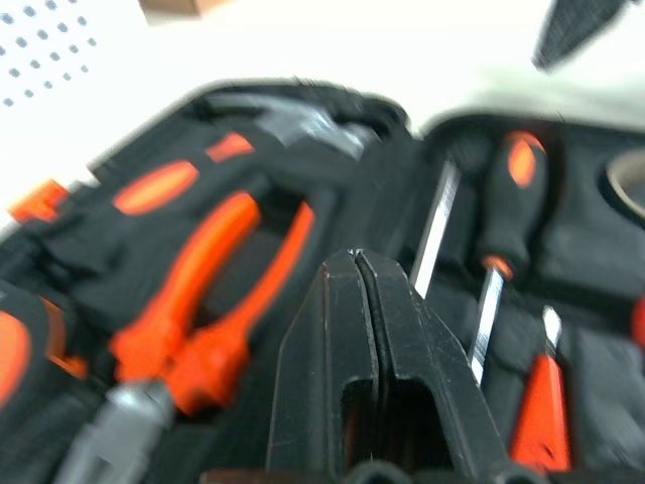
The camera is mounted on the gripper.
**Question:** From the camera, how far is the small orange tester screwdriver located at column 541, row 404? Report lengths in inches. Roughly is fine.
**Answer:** 4

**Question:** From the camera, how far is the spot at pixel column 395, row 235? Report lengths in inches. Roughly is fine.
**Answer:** 6

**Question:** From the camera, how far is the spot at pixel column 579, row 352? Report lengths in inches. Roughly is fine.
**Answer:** 5

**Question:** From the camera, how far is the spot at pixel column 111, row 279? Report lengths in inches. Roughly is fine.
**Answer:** 6

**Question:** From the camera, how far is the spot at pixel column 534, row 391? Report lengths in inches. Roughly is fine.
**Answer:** 4

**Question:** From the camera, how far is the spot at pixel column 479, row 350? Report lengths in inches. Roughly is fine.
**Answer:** 5

